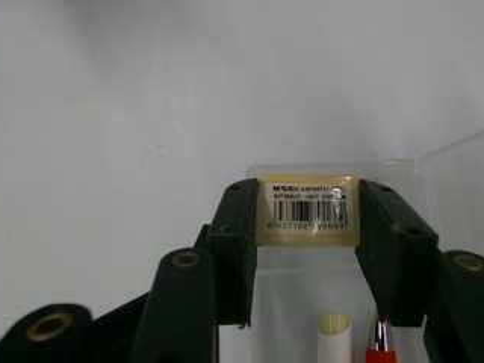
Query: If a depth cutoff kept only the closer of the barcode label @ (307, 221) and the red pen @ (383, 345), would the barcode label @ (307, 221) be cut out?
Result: no
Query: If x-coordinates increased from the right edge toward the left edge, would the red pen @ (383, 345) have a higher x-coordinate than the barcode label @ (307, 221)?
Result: no
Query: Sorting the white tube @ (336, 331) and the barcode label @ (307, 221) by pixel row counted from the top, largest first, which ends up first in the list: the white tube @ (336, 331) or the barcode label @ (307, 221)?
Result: the white tube
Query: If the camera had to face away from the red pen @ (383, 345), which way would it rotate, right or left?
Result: left
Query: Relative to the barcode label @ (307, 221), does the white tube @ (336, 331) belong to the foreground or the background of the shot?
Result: the background
